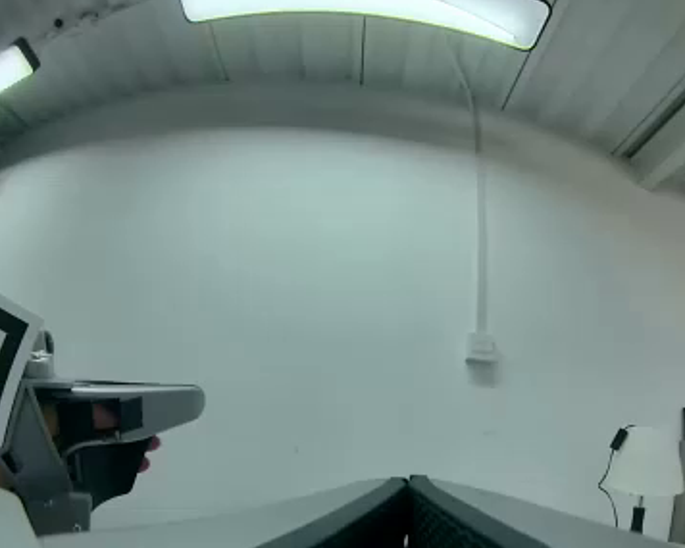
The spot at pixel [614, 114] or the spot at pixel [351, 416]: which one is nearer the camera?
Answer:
the spot at pixel [351, 416]
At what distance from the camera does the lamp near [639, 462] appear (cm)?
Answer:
~35.9 cm
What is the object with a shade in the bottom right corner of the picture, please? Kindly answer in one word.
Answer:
Lamp
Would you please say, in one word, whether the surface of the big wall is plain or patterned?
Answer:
Plain
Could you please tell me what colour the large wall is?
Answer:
The large wall is white.
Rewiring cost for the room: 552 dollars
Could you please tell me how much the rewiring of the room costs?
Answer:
The rewiring costs 552 dollars.
